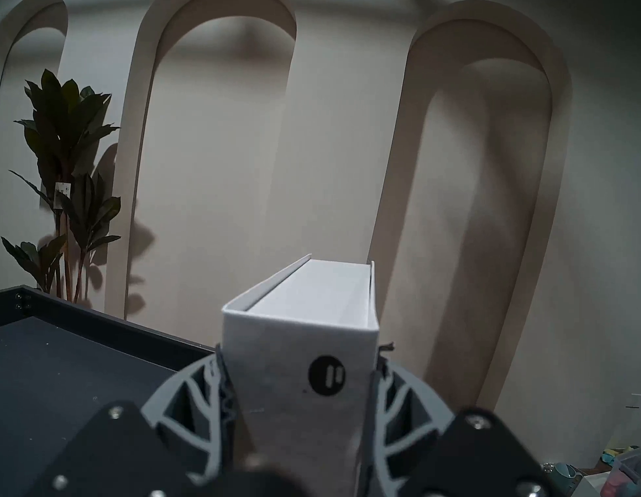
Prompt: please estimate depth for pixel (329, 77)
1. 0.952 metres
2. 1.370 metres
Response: 2

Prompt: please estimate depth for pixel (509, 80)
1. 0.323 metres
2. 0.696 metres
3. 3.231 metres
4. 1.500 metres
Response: 4

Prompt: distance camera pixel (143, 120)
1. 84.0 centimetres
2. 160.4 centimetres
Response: 2

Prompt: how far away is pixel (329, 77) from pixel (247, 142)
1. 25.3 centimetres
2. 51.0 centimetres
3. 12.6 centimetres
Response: 2

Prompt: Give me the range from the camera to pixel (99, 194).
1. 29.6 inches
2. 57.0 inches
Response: 2

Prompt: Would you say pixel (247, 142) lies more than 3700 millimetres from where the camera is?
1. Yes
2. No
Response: 2

